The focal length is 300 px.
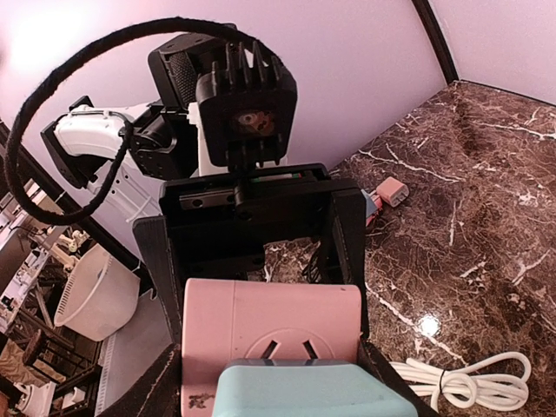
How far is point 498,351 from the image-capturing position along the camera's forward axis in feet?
0.757

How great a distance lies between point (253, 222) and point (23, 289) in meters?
3.885

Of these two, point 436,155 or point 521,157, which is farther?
point 436,155

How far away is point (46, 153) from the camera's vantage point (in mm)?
569

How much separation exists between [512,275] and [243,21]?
0.648 m

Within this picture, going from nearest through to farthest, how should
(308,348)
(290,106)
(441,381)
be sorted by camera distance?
(308,348) → (290,106) → (441,381)

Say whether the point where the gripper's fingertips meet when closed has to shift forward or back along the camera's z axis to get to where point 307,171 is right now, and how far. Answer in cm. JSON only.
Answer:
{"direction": "forward", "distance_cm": 7.7}

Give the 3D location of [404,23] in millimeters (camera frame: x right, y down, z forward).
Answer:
(338, -468, 595)

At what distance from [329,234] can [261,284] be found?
0.075 metres

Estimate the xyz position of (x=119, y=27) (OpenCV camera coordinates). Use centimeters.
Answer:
(-31.5, -38.0, 48.7)

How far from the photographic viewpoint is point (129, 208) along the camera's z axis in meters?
0.445

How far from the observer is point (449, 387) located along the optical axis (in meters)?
0.220

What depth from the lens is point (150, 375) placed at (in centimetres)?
7.1

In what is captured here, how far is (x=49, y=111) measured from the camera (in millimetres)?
528

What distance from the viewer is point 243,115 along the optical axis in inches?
4.34

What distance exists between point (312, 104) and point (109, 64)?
1.524 ft

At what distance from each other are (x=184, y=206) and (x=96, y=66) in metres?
0.571

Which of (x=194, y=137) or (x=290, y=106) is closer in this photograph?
(x=290, y=106)

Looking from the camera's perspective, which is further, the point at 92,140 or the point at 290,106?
the point at 92,140

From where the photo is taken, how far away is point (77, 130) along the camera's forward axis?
12.38 inches

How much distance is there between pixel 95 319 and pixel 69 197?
0.327 meters

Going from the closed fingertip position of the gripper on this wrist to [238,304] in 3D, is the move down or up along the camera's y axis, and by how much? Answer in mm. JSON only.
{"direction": "up", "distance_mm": 22}

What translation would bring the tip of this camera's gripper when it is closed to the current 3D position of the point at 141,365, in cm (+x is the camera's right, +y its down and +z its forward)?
(-29.0, 29.8, 47.0)

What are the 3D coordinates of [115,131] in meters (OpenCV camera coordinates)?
(-0.164, -0.082, 0.280)

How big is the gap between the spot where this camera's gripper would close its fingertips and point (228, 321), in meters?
0.022

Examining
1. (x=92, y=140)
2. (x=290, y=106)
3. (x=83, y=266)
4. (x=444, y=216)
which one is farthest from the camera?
(x=83, y=266)

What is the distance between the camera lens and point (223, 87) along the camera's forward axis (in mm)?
96
